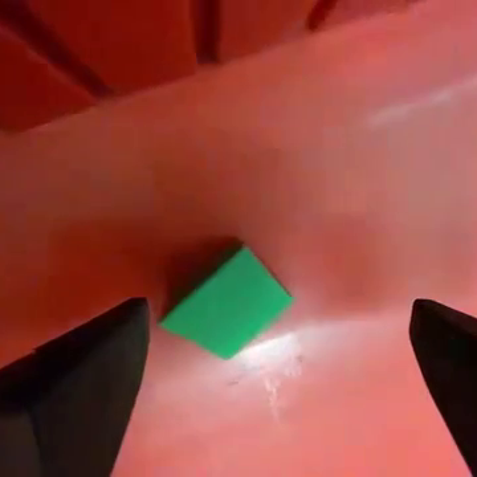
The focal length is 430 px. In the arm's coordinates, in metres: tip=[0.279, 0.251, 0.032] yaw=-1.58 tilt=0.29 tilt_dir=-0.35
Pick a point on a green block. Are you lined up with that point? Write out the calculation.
Green block: at (240, 300)
Where the gripper would land: (268, 299)
Offset right in the image: about -0.008 m
Offset up in the image: about 0.000 m
Image right, in the arm's axes = (cos(yaw), sin(yaw)) = (cos(-1.58), sin(-1.58)) = (-0.009, -1.000)
Image up, in the arm's axes = (-sin(yaw), cos(yaw)) = (1.000, -0.009)
Move = offset right * image right + offset up * image up = -0.008 * (-0.009, -1.000) + 0.000 * (1.000, -0.009) = (0.000, 0.008) m
New position = tip + move = (0.279, 0.251) + (0.000, 0.008) = (0.279, 0.259) m
Distance to move = sqrt(0.000^2 + 0.008^2) = 0.008 m
Lined up (within 0.02 m)? 0.008 < 0.02, so yes
